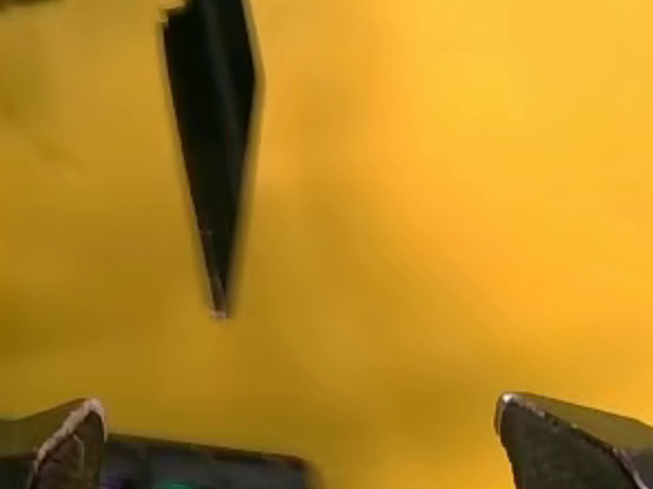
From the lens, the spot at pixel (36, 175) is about 8 inches away.
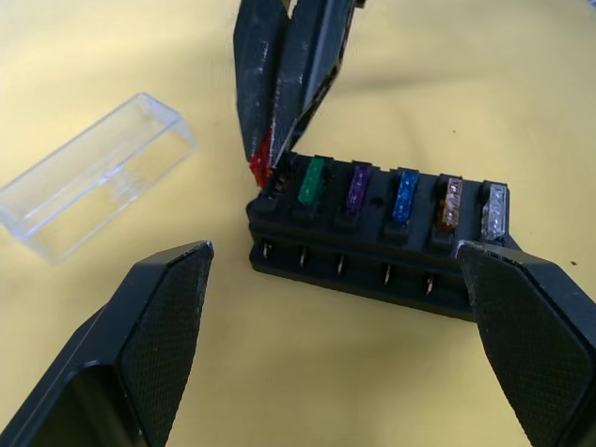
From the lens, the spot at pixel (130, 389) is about 2 inches away.
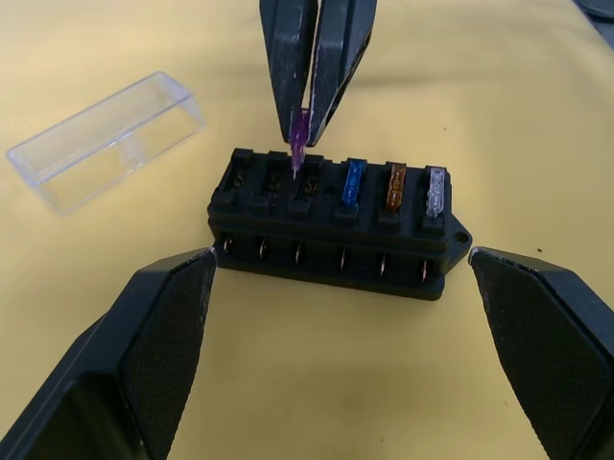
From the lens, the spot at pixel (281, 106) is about 5 inches away.
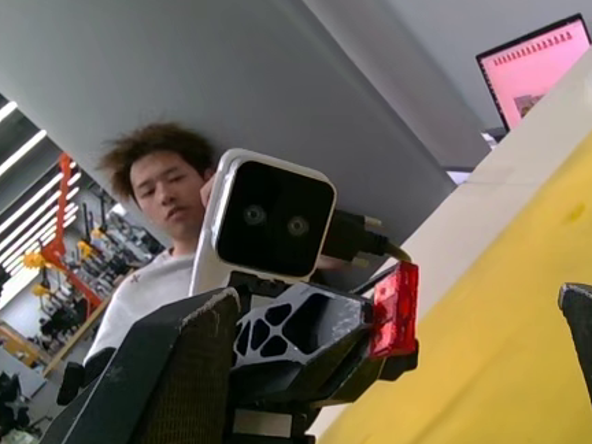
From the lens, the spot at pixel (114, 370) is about 3 inches away.
